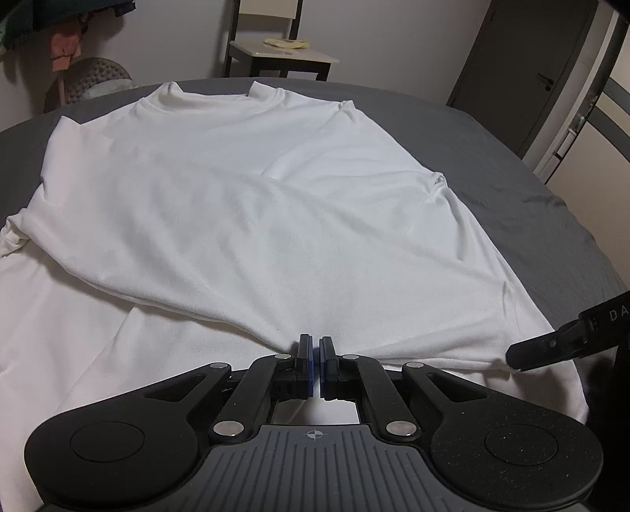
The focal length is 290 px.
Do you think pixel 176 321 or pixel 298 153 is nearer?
pixel 176 321

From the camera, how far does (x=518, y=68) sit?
154.4 cm

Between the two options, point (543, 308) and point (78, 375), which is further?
point (543, 308)

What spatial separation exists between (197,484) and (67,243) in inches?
7.01

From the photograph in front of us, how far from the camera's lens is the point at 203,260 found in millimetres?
156

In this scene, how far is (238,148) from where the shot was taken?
0.249 meters

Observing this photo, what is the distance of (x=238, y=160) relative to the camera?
0.235 m

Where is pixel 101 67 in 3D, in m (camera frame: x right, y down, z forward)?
(-1.007, -0.978, 0.858)

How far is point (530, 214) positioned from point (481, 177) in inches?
3.85

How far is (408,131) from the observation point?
0.402 m

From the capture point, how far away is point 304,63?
3.302ft

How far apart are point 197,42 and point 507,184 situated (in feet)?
5.001

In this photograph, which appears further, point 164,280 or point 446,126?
point 446,126

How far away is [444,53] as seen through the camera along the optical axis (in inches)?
68.47

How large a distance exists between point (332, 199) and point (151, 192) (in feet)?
0.450

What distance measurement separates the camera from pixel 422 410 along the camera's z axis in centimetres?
7.2

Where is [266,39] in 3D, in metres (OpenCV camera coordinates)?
(-0.227, -1.138, 1.082)

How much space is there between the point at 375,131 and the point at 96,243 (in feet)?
1.079

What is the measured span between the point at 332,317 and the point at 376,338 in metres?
0.025

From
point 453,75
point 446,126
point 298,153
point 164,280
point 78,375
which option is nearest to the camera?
point 78,375

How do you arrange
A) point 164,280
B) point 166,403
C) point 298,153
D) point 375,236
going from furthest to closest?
point 298,153, point 375,236, point 164,280, point 166,403

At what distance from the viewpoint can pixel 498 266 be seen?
22.3 centimetres

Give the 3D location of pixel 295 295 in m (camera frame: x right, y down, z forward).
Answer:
(-0.010, 0.011, 0.159)
